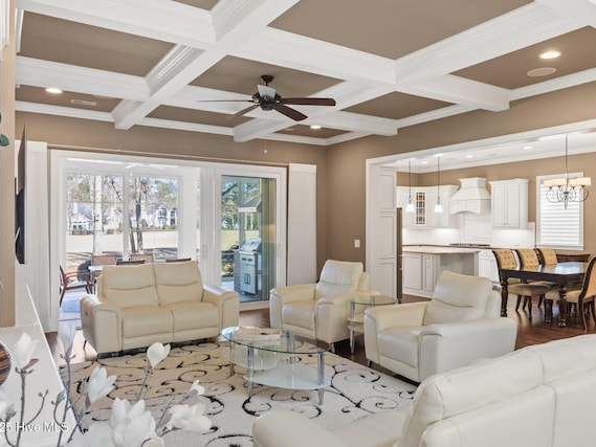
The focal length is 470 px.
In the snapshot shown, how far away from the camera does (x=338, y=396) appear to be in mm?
3708

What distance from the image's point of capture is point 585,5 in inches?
104

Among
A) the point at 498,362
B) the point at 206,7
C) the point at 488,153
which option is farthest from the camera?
the point at 488,153

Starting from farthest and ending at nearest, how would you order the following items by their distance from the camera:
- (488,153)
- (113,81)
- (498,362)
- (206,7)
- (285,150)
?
(488,153), (285,150), (113,81), (206,7), (498,362)

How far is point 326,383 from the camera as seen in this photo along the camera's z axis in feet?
11.6

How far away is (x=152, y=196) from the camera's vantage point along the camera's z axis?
852 cm

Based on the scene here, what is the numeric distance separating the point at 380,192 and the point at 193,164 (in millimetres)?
2883

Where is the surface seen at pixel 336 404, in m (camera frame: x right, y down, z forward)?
(0.29, 1.36, 3.54)

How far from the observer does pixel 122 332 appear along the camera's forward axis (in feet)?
15.6

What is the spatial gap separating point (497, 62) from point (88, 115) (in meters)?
4.85

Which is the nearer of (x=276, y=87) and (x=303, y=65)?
(x=303, y=65)

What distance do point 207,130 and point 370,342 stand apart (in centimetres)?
411

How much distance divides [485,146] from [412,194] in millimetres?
5953

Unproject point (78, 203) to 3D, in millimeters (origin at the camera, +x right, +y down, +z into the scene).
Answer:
(-3603, -326, 7821)

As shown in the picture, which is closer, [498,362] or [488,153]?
[498,362]

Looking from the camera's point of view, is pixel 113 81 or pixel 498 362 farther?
pixel 113 81

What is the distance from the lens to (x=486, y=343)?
12.4ft

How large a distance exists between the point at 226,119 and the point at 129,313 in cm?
288

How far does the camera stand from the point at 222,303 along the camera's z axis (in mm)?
5357

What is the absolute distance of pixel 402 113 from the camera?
6.11 m

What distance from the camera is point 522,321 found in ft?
21.5

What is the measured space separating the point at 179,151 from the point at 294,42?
351 cm

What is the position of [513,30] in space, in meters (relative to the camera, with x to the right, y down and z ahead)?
(1.52, -1.36, 3.29)
